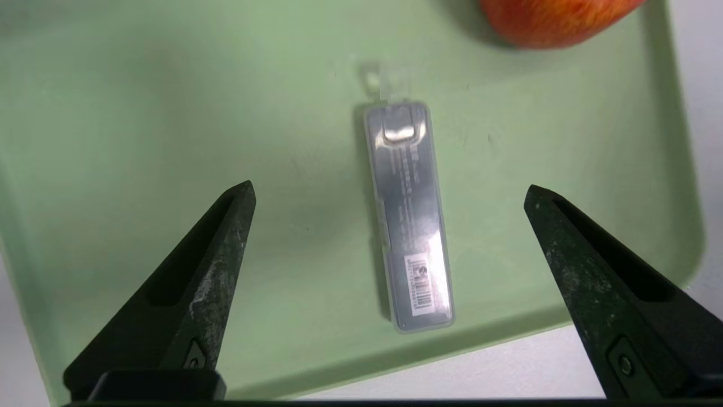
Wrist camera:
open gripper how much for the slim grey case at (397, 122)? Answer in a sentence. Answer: Side to side, the width of the slim grey case at (397, 122) is about 3.4 cm.
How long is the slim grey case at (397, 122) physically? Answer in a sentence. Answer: Physically, the slim grey case at (397, 122) is about 12.3 cm in length.
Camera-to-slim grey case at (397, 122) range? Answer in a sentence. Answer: From the viewpoint of this photo, the slim grey case at (397, 122) is 19.4 cm away.
